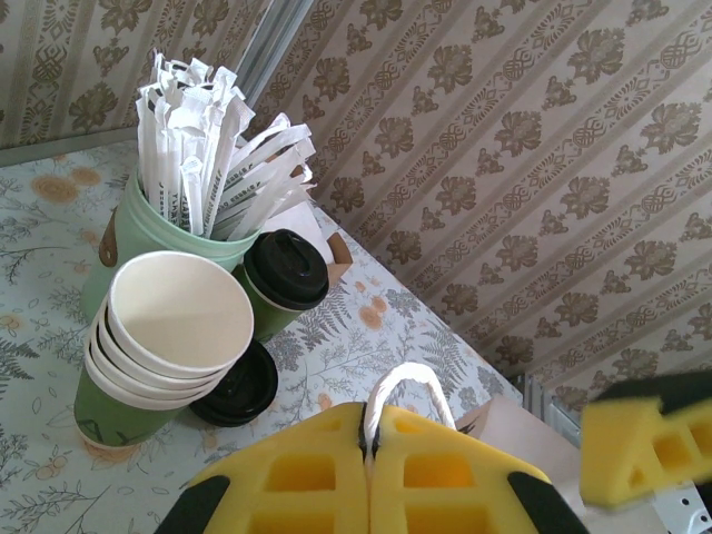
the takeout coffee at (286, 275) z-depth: 39.0 cm
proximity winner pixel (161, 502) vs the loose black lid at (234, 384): Pixel (161, 502)
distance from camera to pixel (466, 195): 71.4 cm
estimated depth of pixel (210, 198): 29.4 cm
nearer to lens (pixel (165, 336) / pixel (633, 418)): Pixel (633, 418)
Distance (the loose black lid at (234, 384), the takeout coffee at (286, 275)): 11.6 cm
